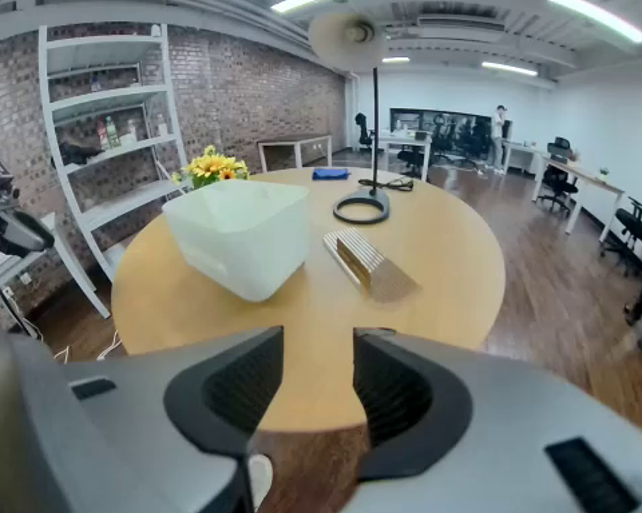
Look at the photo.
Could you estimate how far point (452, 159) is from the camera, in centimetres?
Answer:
412.7 centimetres
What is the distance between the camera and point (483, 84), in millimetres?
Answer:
2809 millimetres
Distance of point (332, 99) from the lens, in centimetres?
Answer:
433.5 centimetres
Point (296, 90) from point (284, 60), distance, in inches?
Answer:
24.6 inches
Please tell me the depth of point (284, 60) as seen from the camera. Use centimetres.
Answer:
262.7 centimetres
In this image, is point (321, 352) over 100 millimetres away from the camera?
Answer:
yes
